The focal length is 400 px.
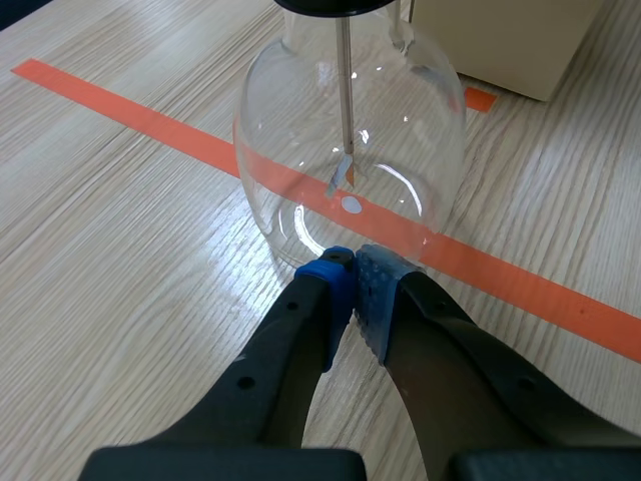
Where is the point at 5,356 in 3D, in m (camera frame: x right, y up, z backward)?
(-0.147, -0.050, -0.180)

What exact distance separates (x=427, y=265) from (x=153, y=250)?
0.457 feet

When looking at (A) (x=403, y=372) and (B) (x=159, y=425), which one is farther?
(B) (x=159, y=425)

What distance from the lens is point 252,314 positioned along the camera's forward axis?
0.182 meters

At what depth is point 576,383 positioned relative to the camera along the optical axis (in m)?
0.156

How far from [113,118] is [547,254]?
0.903ft

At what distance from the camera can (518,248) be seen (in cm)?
19.0

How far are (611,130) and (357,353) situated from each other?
0.198 m

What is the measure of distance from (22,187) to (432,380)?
0.260 meters

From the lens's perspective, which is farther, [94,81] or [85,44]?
[85,44]

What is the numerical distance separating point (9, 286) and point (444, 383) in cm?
21.9

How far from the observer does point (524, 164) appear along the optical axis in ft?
0.713

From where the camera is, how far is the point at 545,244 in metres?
0.190

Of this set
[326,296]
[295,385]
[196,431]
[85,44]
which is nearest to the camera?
[196,431]

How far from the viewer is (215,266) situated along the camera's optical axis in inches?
7.76

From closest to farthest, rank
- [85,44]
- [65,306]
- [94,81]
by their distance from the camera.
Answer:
[65,306], [94,81], [85,44]

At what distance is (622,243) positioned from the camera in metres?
0.187

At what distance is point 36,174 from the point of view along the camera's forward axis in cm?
24.0

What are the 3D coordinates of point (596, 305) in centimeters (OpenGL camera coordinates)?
(12.1, -2.5, -17.2)

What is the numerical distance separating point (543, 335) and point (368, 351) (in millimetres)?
76

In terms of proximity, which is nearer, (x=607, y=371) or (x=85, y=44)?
(x=607, y=371)

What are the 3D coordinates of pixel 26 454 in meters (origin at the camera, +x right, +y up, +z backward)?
(-0.120, -0.083, -0.158)

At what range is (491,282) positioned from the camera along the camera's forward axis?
182 millimetres
